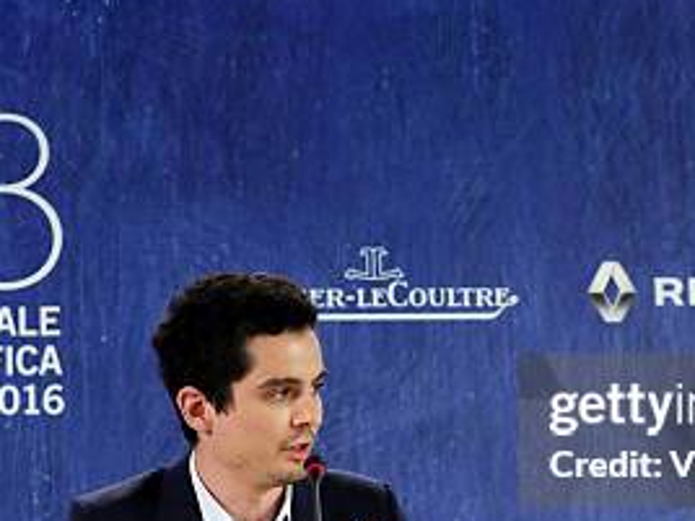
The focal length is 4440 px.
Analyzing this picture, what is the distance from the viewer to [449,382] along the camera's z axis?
7.58 m

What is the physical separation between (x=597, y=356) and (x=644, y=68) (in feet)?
1.65

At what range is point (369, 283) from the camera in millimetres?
7586

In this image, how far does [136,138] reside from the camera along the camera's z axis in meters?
7.60

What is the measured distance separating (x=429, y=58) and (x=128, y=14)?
0.52 meters

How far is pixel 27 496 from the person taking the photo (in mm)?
7520

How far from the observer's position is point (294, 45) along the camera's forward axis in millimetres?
7613

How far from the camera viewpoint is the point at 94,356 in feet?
24.8

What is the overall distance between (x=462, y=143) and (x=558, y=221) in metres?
0.21

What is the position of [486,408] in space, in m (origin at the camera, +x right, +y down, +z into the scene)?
(0.24, 0.25, 7.57)

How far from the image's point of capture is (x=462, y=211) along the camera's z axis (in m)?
7.57

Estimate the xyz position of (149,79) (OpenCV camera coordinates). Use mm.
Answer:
(-340, -311, 7607)

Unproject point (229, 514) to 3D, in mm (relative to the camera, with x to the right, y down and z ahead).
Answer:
(-185, 399, 6963)

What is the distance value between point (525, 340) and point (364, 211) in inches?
13.9

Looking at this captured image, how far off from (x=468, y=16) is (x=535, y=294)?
49 centimetres

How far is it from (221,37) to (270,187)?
27cm

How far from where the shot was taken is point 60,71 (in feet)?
25.0

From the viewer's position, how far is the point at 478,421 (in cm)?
757
